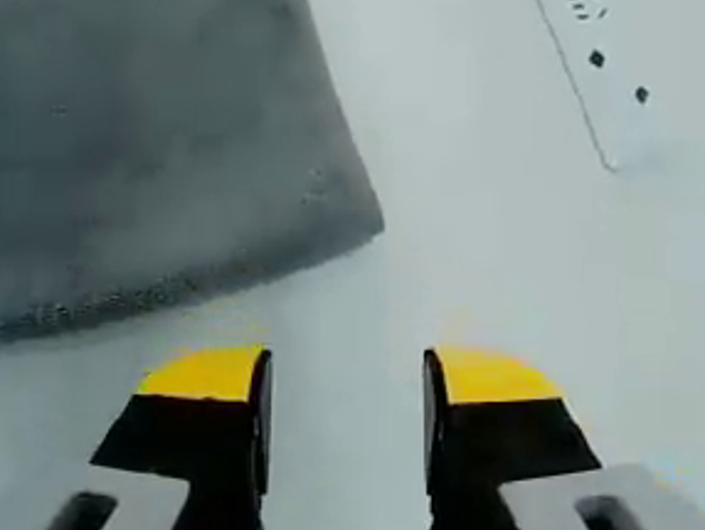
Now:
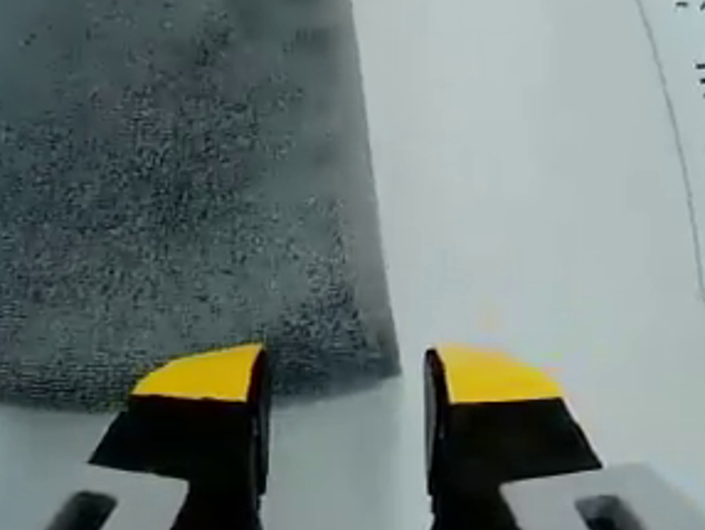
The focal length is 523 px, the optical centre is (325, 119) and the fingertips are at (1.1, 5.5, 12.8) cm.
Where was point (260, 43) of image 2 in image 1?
[243, 26]
